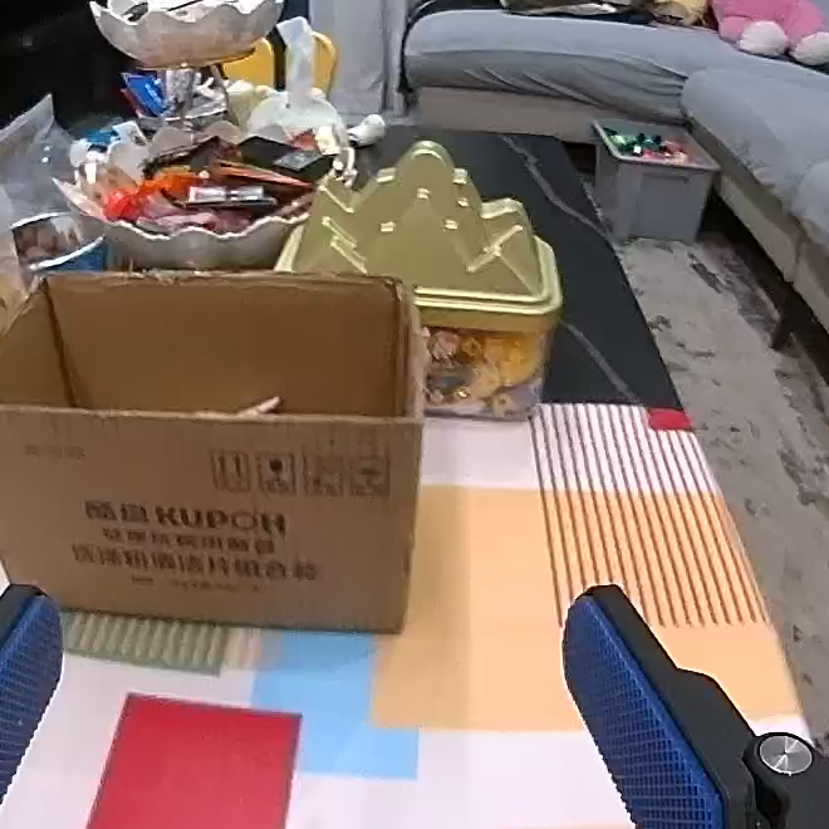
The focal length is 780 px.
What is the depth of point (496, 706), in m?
0.376
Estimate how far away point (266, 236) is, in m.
0.626
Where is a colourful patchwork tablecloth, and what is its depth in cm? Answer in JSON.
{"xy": [341, 783], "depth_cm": 34.4}
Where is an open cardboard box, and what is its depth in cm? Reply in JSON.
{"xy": [196, 506], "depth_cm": 36.7}
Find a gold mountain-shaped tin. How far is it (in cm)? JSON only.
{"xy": [428, 249], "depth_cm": 52.2}
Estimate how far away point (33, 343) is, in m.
0.457
